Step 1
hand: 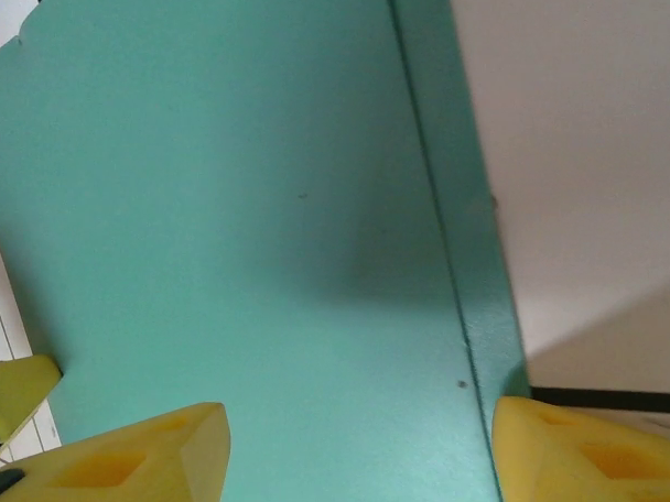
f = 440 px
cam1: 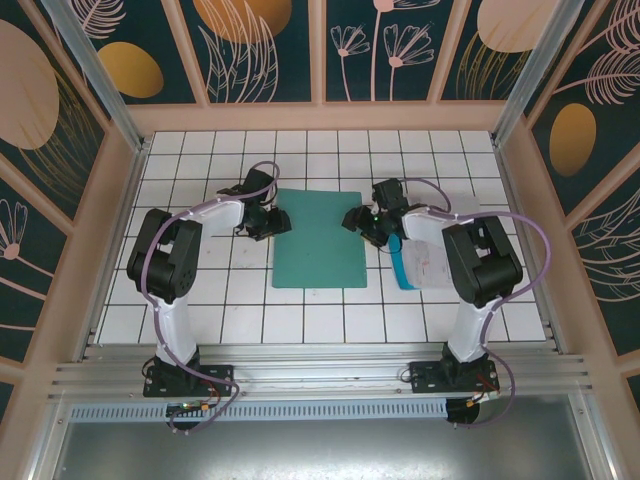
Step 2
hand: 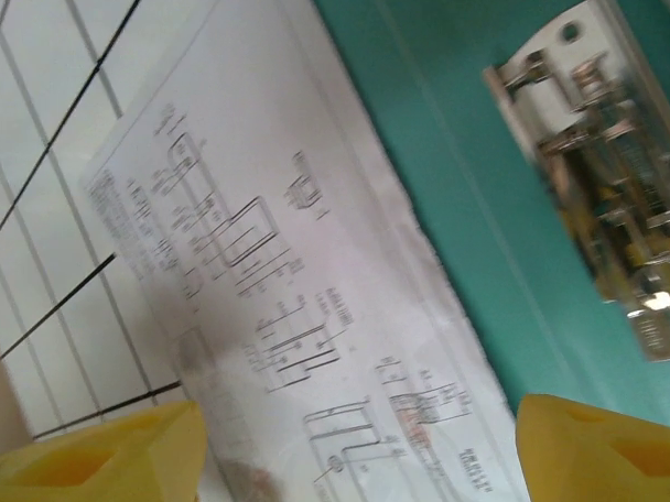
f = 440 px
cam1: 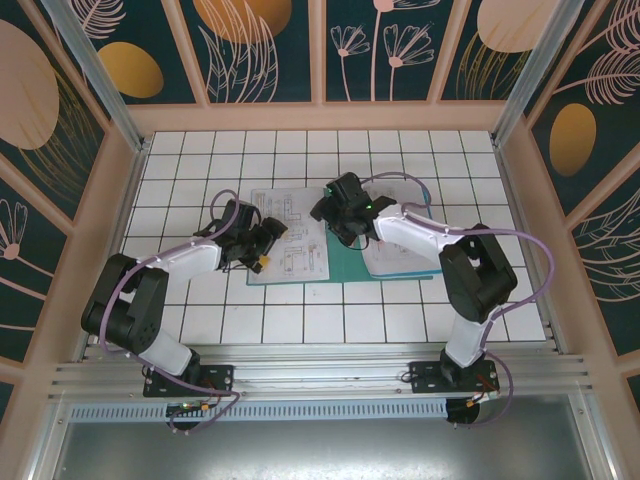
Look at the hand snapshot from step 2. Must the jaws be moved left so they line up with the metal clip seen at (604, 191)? No
